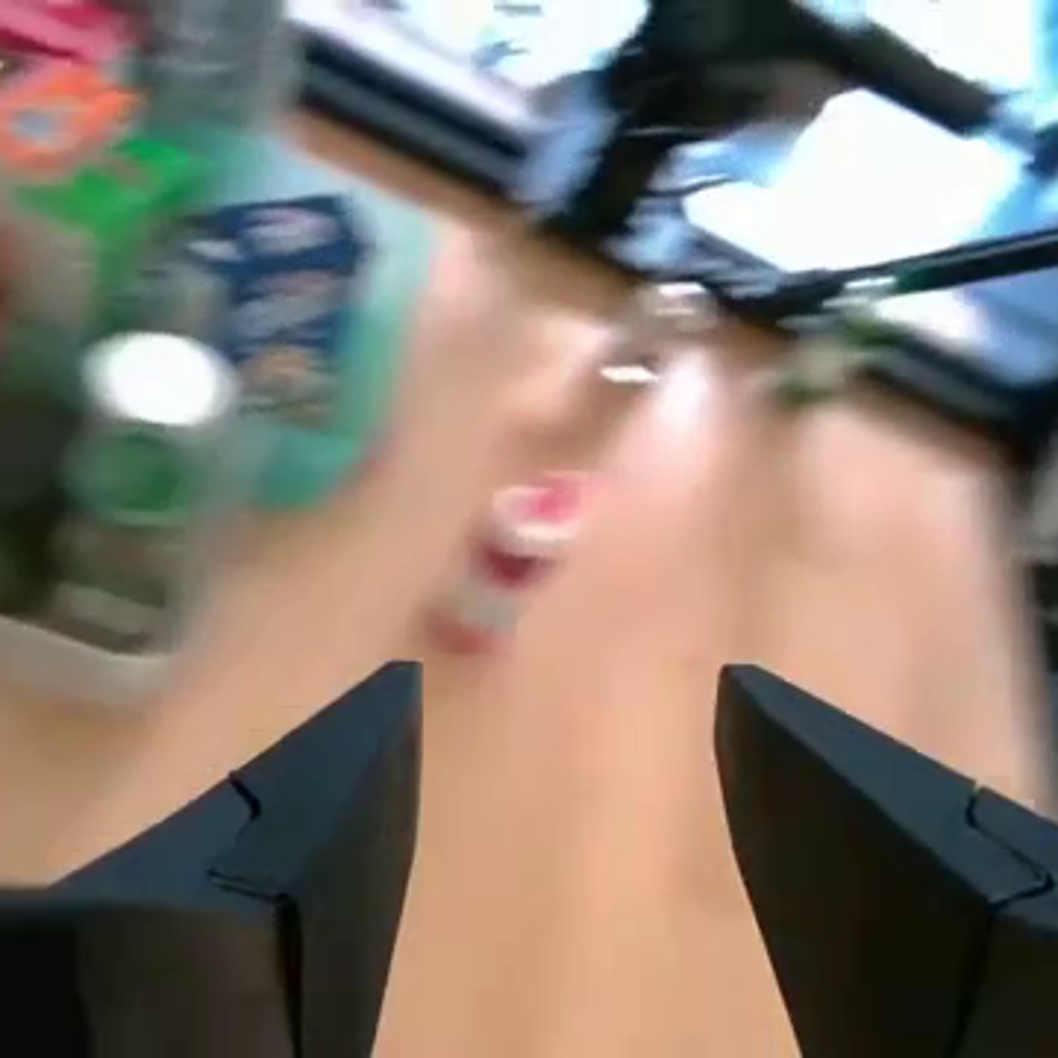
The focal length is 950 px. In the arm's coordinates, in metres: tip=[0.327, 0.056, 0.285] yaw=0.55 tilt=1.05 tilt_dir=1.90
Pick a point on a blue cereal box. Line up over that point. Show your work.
Blue cereal box: pixel (265, 265)
Going straight down, the gripper lands: below the picture
Offset right in the picture ≈ -0.043 m
Offset up in the picture ≈ 0.271 m
Picture right, in the arm's axes = (cos(yaw), sin(yaw)) = (cos(0.55), sin(0.55)) = (0.853, 0.523)
Picture up, in the arm's axes = (-sin(yaw), cos(yaw)) = (-0.523, 0.853)
Move = offset right × picture right + offset up × picture up = -0.043 × (0.853, 0.523) + 0.271 × (-0.523, 0.853) = (-0.178, 0.209) m
Target = tip + move = (0.327, 0.056) + (-0.178, 0.209) = (0.149, 0.265) m
Length of the move = √((-0.178)² + 0.209²) = 0.275 m
Lined up to begin with (within 0.02 m)? 0.275 ≥ 0.02, so no
